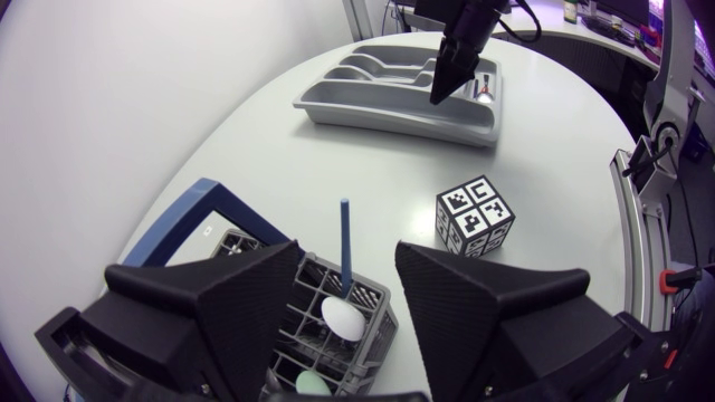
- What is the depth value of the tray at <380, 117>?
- 374 mm
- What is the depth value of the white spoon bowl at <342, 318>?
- 107 mm
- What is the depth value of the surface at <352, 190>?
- 353 mm
